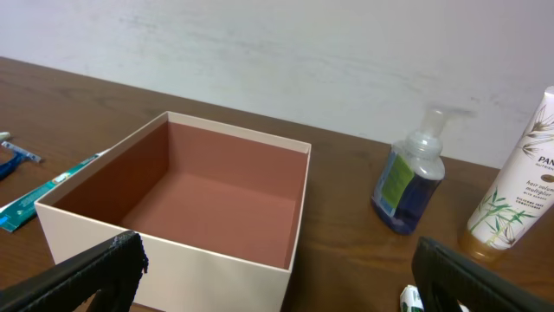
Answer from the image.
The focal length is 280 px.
end effector to the green toothpaste tube at (18, 211) axial	161 mm.
sideways alignment to the green label at (401, 173)	Right by 154 mm.
the green label at (401, 173) depth value	343 mm.
required lateral move for the green toothpaste tube at (18, 211)	Left.
